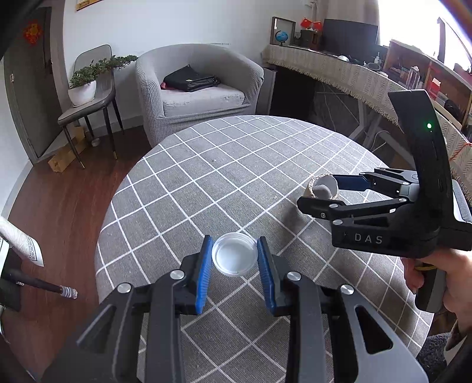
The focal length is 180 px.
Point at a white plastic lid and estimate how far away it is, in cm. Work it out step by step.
Position in the image: (234, 257)
Edge pixels: (234, 232), (234, 277)
Size in pixels = 277 - 232 = 45 px
Actual size: about 3.0 cm
Depth = focal length * actual size / size in pixels = 180 * 3.0 / 45 = 12.0 cm
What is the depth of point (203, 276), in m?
0.08
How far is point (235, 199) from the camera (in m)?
0.19
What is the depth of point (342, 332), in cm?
4.4
